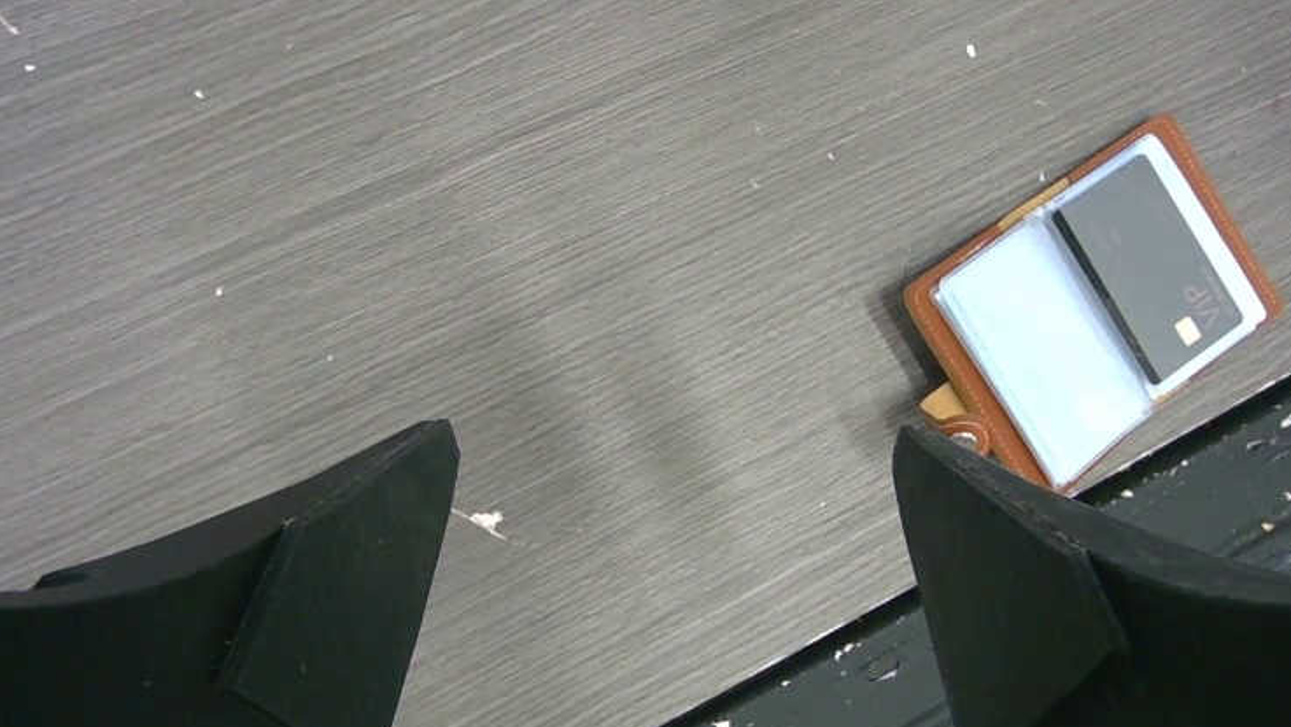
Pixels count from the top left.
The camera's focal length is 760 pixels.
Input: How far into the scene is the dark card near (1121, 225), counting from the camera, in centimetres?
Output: approx. 31.5 centimetres
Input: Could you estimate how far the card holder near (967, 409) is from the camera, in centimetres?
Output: approx. 29.3 centimetres
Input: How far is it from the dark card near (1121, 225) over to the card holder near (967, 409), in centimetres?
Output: approx. 10.7 centimetres
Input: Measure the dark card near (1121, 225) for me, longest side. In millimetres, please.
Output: approx. 85 millimetres
